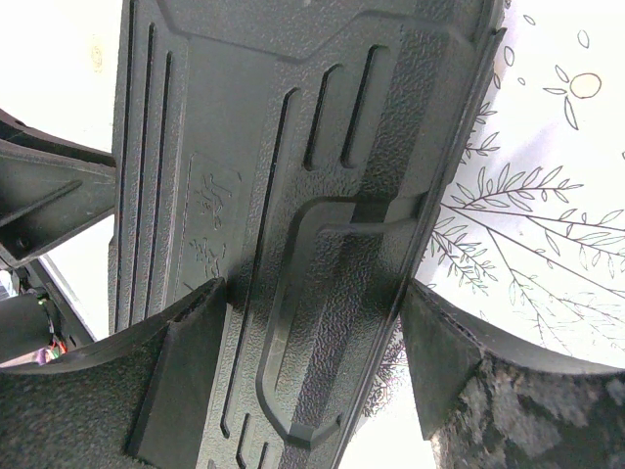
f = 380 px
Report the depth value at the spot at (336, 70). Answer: 0.102 metres, roughly.
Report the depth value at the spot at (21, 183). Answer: 0.204 metres, roughly.
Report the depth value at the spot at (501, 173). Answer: 0.141 metres, roughly.
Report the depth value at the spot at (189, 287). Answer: 0.161 metres, roughly.
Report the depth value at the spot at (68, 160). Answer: 0.209 metres, roughly.
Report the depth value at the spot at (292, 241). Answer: 0.119 metres, roughly.
